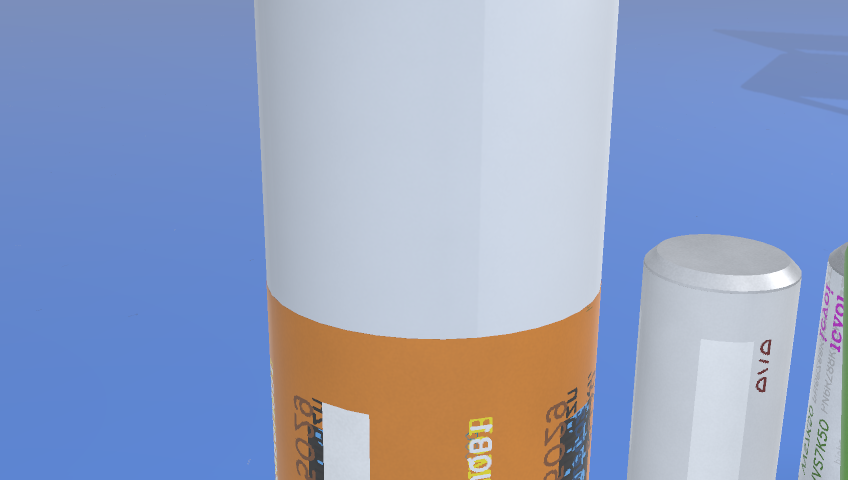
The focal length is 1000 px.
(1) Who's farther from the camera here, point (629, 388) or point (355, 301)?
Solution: point (629, 388)
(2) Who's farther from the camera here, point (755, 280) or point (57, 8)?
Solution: point (57, 8)
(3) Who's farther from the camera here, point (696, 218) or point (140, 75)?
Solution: point (140, 75)
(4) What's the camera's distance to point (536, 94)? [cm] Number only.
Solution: 21.2
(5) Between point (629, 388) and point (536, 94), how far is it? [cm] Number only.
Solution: 36.4
